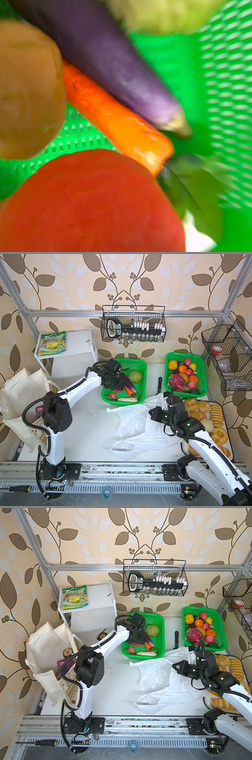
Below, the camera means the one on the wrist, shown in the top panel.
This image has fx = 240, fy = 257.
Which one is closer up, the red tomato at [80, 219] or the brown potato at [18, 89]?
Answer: red tomato
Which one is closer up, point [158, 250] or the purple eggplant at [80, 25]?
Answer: point [158, 250]
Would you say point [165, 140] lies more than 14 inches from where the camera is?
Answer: no
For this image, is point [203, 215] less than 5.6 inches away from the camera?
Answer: no
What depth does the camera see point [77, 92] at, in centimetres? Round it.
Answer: 18
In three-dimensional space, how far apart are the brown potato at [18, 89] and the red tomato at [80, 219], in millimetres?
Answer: 102
